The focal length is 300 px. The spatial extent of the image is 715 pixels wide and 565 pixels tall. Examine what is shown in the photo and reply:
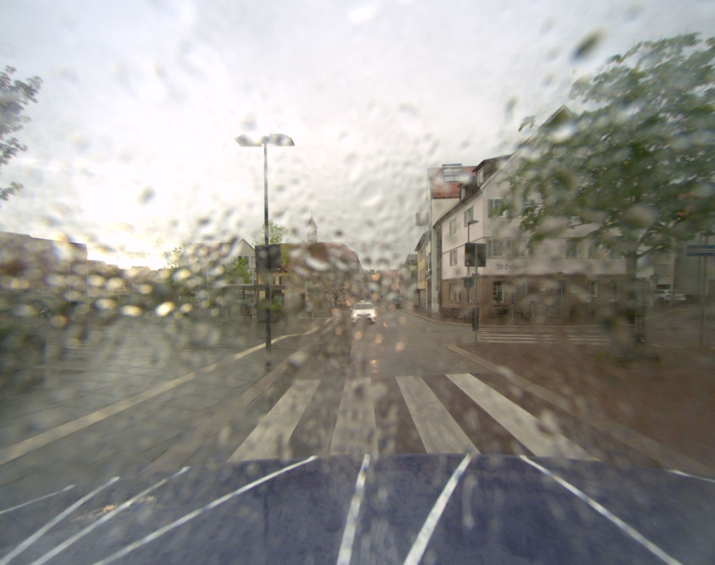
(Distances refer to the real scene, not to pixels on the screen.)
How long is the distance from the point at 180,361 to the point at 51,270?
50.9 m

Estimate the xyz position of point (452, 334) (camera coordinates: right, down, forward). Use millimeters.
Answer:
(4663, 2566, 14434)

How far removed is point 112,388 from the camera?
5597mm

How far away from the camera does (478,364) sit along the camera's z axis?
7486 mm

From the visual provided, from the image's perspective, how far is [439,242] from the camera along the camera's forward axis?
31157mm

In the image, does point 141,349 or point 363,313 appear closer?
point 141,349

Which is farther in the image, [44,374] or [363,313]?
[363,313]

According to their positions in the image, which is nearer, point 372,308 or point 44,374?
point 44,374

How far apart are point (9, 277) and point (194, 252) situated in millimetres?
40482

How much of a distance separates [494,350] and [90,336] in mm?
17531

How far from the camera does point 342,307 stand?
170 feet

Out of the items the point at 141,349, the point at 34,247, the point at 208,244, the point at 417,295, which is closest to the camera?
the point at 141,349

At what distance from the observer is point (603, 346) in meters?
9.75

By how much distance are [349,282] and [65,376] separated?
36431 mm

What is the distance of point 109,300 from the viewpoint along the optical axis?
4506 cm

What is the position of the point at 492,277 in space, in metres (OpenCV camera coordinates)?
(8.72, -0.29, 19.15)

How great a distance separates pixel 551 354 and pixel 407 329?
31.6ft

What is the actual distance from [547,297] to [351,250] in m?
40.9

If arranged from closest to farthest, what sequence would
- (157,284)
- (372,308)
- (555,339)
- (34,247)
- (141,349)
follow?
(141,349) < (555,339) < (372,308) < (34,247) < (157,284)

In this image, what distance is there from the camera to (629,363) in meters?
6.07

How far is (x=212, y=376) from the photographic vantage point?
22.2 feet

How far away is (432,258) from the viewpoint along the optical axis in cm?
3144

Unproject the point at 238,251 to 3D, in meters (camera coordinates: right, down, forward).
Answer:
(-28.66, -7.31, 75.33)
